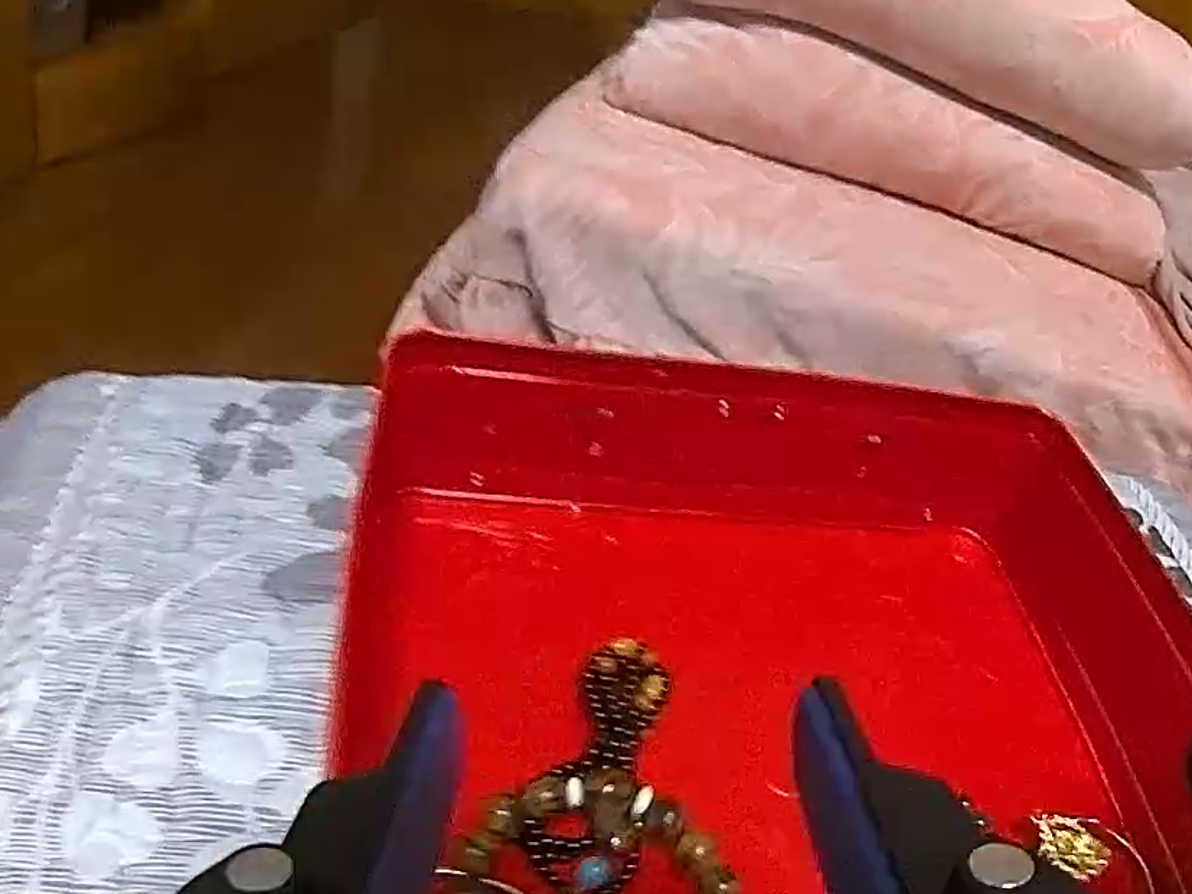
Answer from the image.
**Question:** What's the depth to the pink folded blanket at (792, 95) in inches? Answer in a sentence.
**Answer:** By my estimate, the pink folded blanket at (792, 95) is 31.4 inches from the camera.

